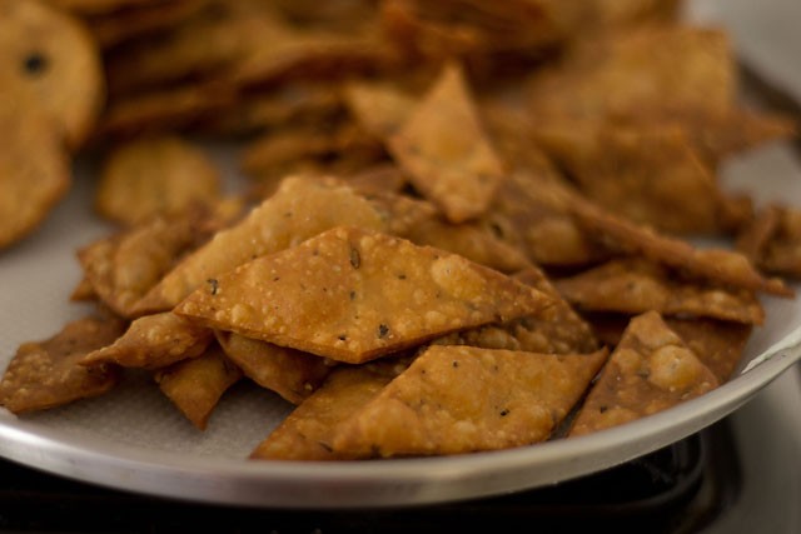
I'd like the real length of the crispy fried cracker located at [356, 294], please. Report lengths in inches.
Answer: ~3.1 inches
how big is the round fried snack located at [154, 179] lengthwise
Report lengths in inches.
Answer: ~1.3 inches
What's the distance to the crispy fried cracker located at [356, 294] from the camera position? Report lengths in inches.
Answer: ~11.7 inches
